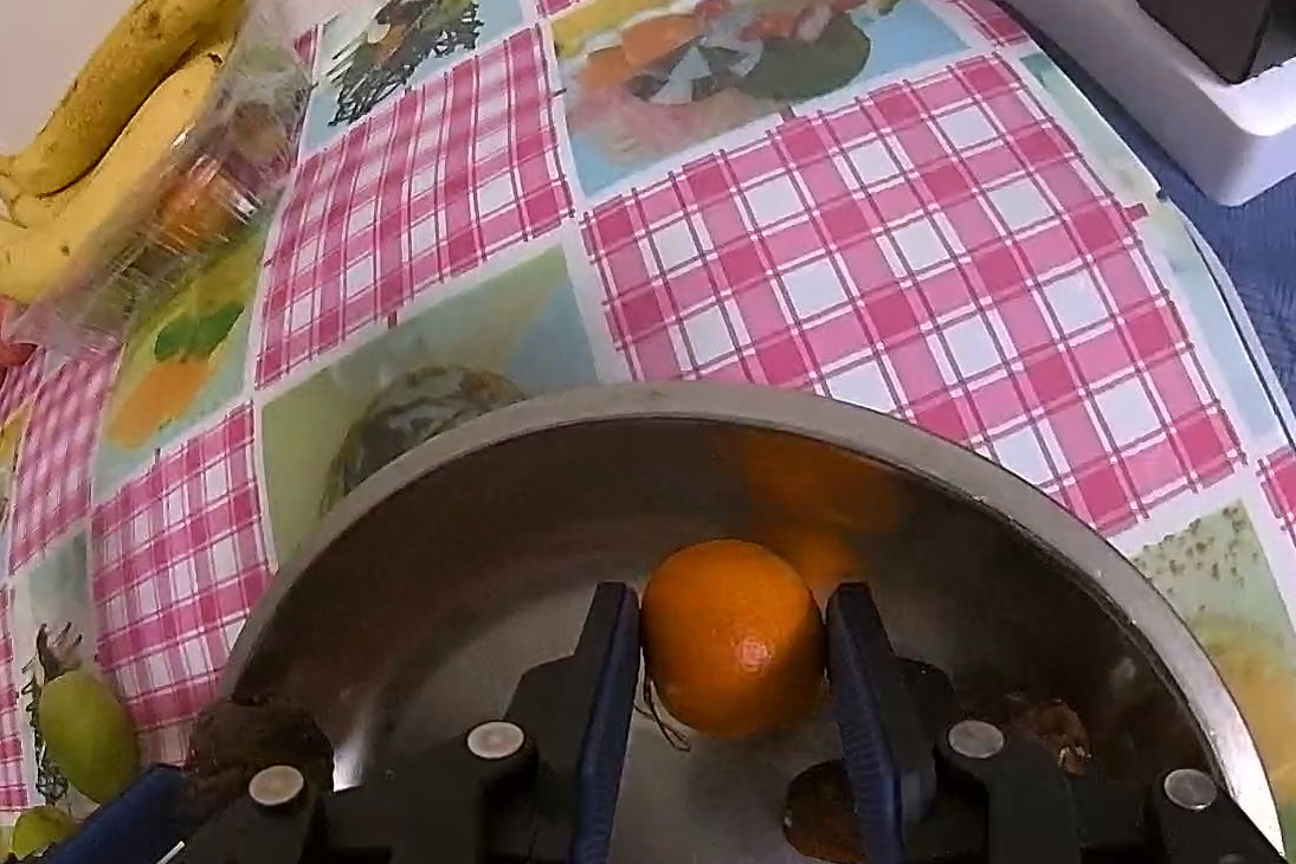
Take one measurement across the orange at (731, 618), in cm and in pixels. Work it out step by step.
Physical span ≈ 3.5 cm
Edges: (723, 539), (744, 738)
Span in the image = sqrt((744 - 723)^2 + (738 - 539)^2) = 200 px
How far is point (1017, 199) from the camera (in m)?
0.154
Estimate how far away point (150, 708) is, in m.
0.183
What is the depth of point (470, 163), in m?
0.211
